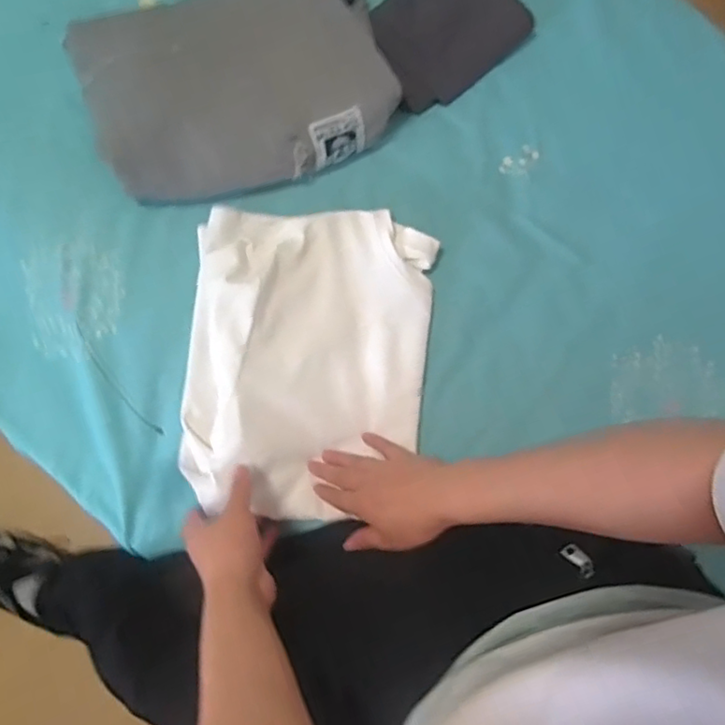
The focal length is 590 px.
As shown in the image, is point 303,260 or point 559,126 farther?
point 559,126

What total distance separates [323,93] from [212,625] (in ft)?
1.88

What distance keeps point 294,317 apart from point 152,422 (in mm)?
199

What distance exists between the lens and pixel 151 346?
26.10 inches

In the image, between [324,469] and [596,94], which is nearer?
[324,469]

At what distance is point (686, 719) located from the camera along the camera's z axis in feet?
0.82

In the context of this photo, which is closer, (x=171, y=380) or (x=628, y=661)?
(x=628, y=661)

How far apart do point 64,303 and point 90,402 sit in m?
0.12

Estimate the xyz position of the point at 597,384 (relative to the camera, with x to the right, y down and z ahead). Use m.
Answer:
(0.278, 0.024, 0.704)

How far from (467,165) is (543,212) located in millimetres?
115

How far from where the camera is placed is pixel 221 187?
66.9 cm

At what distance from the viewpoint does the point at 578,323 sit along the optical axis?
0.72 m

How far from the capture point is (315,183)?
28.99 inches

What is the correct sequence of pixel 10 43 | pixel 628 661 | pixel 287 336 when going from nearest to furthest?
pixel 628 661 → pixel 287 336 → pixel 10 43

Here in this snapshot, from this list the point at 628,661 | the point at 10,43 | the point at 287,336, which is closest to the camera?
the point at 628,661

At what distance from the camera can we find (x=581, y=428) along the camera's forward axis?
687 millimetres

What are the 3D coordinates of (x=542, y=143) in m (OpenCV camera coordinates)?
(0.236, -0.289, 0.760)

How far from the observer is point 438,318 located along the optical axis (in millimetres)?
697

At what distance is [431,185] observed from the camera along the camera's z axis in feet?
2.43

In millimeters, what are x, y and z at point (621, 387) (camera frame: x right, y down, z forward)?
(308, 29, 706)

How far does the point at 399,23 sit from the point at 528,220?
308 millimetres

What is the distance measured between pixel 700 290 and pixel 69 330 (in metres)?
0.77

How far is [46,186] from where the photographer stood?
0.69 metres
